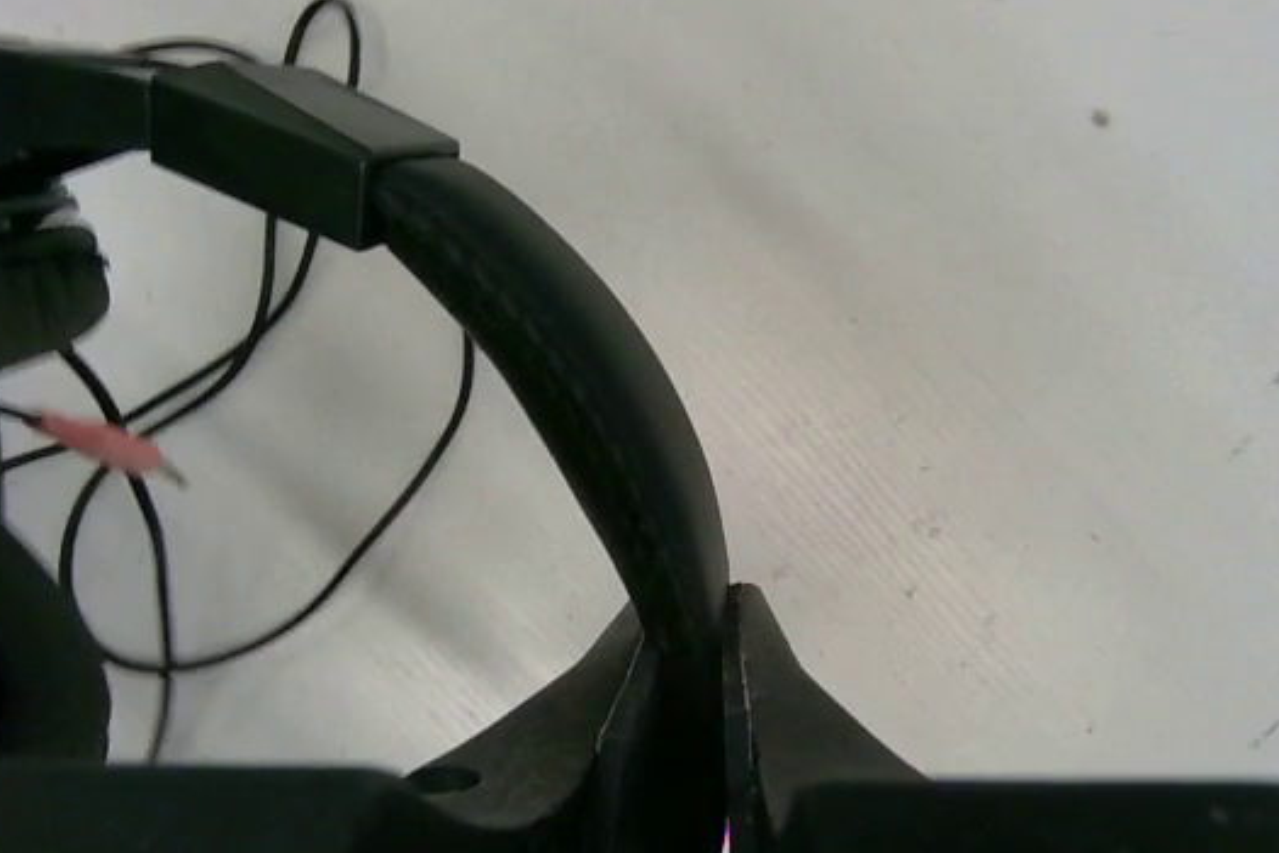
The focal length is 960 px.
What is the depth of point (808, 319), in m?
0.33
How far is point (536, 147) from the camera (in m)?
0.33
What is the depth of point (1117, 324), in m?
0.34
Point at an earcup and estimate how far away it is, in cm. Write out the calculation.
Location: (37, 290)
Edge pixels: (20, 234), (39, 354)
Span in the image = √((39 - 20)² + (354 - 234)²) = 121 px
Physical span ≈ 1.4 cm
Distance from the camera = focal length · physical span / span in the image = 960 · 1.4 / 121 = 11.1 cm
